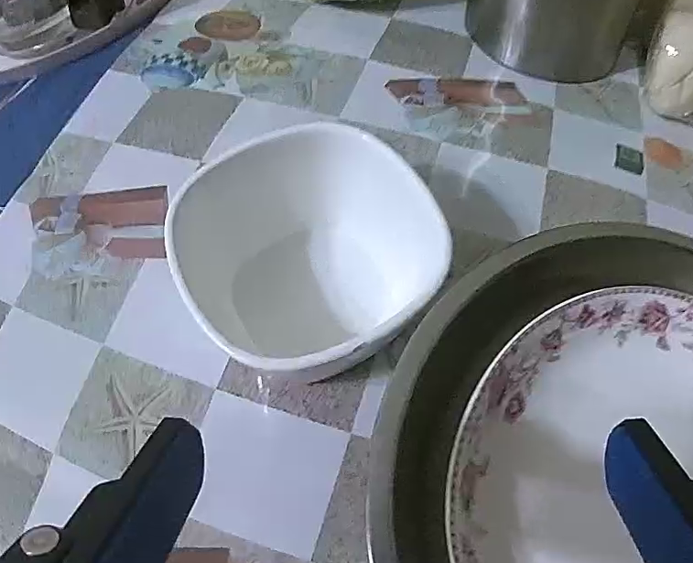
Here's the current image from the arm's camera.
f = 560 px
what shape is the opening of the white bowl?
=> a square with rounded corners
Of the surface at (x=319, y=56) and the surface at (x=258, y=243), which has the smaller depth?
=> The surface at (x=258, y=243).
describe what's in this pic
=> A gripper's view of a white bowl on a checkered, beach-themed table covering, next to a floral-rimmed plate sitting in a round metal pan, with a few other containers at the top edge.
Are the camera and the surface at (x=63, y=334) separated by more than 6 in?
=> Yes.
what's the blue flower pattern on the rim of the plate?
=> The flowers on the plate's rim are pink, not blue.
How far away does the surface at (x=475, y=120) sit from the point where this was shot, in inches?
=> 13.6 in.
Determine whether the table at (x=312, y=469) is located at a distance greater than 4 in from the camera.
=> Yes.
